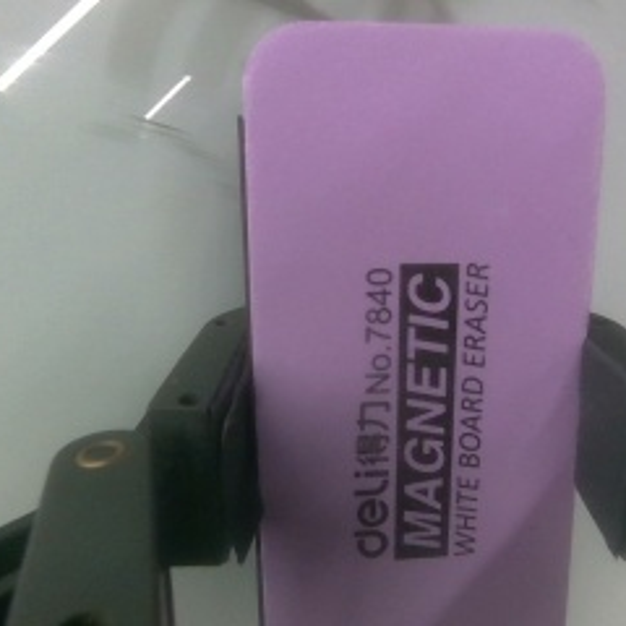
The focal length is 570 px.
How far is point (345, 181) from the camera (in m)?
0.080
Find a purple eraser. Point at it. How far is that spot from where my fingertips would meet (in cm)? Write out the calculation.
Where the fingertips would meet: pixel (400, 350), depth ~ 11.4 cm
Purple eraser: pixel (423, 126), depth ~ 8.0 cm
Ahead = object depth - fingertip depth = 8.0 - 11.4 = -3.4 cm
Right of the fingertips ~ 0.0 cm
Down from the fingertips ~ -3.4 cm
Distance = sqrt(ahead**2 + right**2 + down**2) = sqrt((-3.4)**2 + 0.0**2 + (-3.4)**2) = 4.8 cm
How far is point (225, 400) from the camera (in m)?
0.076
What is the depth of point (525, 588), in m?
0.088
